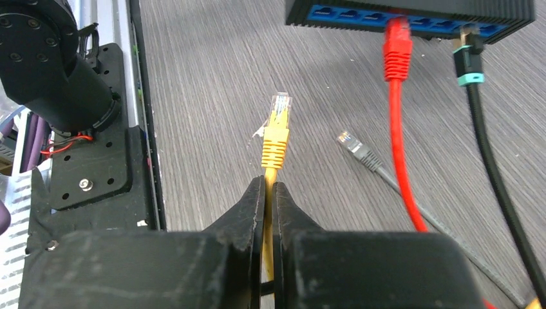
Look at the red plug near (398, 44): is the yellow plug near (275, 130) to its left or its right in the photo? left
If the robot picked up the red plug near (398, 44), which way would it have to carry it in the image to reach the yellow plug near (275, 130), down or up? down
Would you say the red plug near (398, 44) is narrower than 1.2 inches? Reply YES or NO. YES
